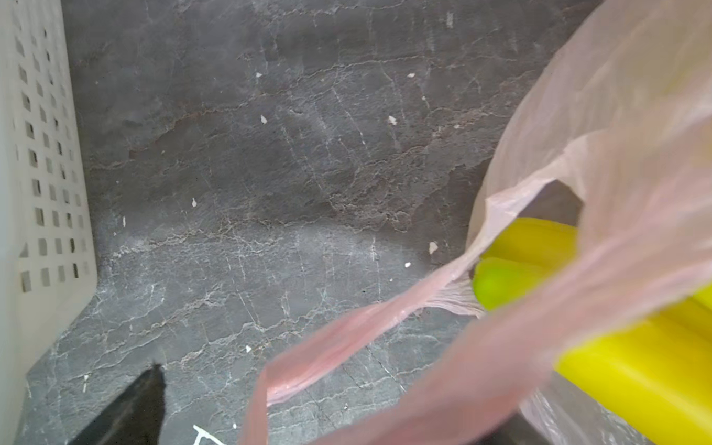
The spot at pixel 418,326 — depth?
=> 19.9 cm
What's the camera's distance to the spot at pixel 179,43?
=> 18.1 cm
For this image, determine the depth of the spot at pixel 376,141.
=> 19.6 cm
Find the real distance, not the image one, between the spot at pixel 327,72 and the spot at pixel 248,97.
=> 4.6 cm
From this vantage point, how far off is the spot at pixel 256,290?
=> 18.7 cm
